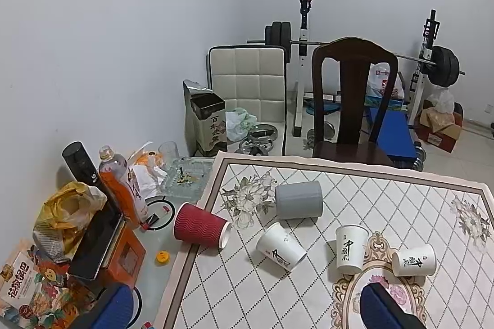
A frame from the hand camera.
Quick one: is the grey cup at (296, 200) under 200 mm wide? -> yes
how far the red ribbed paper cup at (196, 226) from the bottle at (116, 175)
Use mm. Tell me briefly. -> Approximately 211 mm.
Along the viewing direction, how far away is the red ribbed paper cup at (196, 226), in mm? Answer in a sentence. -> I'd say 588 mm.
